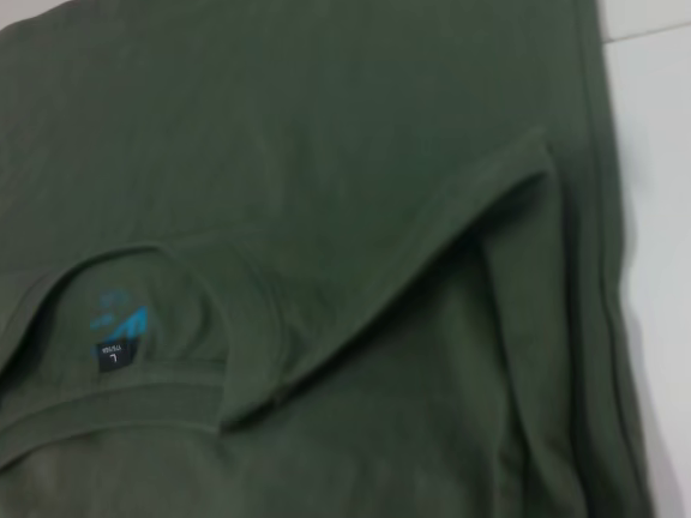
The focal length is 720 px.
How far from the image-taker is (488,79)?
1.056 feet

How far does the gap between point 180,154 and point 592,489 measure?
0.898 ft

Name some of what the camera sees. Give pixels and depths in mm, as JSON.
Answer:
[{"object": "label", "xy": [118, 349], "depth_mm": 339}, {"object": "shirt", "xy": [317, 140], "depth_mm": 353}, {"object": "sleeve hem", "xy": [472, 190], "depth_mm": 257}]

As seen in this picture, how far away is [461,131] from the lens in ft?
1.029

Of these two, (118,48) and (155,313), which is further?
(118,48)

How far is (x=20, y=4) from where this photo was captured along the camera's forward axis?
60.5 centimetres

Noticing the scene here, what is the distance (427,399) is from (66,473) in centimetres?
16.7

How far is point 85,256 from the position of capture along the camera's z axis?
0.381 metres

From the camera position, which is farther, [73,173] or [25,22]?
[25,22]

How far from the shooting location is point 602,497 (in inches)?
8.41

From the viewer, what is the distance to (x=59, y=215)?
41.9cm

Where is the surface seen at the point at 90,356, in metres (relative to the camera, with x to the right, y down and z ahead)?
(-0.120, 0.046, 0.345)

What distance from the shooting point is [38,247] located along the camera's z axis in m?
0.411

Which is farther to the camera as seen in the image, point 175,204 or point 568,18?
point 175,204

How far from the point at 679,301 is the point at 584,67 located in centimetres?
11.5

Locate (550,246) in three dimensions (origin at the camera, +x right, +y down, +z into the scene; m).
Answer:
(0.071, -0.004, 0.254)

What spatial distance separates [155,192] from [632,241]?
9.64 inches

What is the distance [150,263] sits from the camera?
36.2 centimetres
